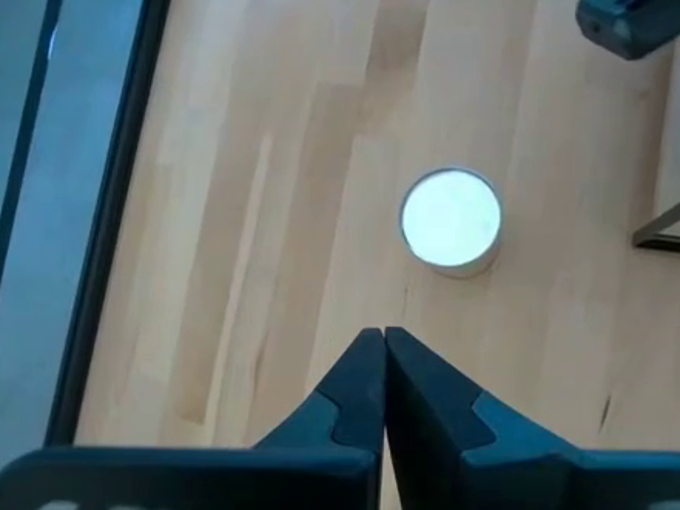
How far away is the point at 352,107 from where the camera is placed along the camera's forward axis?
468 mm

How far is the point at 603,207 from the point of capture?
0.39 m

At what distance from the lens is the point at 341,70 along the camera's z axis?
47.6 centimetres

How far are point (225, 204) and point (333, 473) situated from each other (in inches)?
18.76

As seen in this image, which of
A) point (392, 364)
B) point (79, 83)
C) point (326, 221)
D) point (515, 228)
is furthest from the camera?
point (79, 83)

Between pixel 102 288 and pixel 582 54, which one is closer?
pixel 582 54

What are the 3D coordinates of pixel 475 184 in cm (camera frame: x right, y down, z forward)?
(8.9, -4.7, 33.1)

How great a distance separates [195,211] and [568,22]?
0.38 metres

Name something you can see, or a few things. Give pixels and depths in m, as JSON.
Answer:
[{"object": "white-topped can", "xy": [454, 221], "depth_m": 0.332}]

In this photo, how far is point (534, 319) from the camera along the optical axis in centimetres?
39.7

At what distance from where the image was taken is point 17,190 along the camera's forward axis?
5.554 feet

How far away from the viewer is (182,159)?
1.688 ft

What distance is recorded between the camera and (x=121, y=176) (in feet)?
1.72

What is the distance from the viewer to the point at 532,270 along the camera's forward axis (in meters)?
0.40

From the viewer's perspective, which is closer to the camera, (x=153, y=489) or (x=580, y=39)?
(x=153, y=489)

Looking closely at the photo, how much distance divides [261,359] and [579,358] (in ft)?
0.88

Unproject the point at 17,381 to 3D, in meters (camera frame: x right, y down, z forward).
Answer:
(-1.052, 0.413, 1.591)

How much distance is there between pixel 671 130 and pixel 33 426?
5.958 ft
